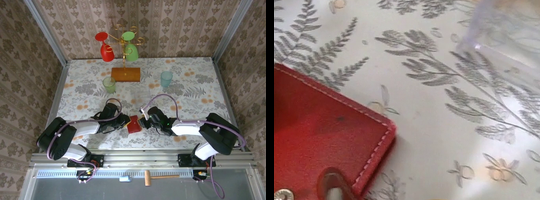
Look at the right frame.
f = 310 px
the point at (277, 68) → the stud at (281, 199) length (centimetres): 6.3
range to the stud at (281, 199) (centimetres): 11.6
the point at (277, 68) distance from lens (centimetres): 14.4
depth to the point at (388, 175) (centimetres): 14.1
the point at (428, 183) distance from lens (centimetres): 13.9
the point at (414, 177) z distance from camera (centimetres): 14.0
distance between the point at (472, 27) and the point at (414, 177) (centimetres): 8.6
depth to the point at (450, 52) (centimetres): 16.6
